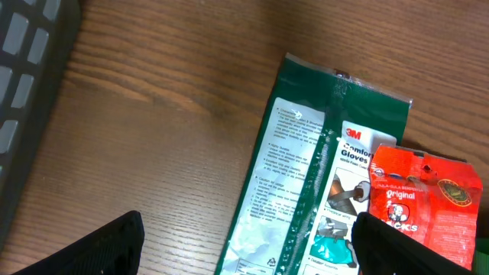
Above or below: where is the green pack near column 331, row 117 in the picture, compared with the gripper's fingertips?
Above

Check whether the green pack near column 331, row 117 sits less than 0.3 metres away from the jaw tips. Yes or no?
Yes

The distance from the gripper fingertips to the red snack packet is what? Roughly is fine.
About 0.21 metres

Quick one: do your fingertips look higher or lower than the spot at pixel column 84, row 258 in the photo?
Higher

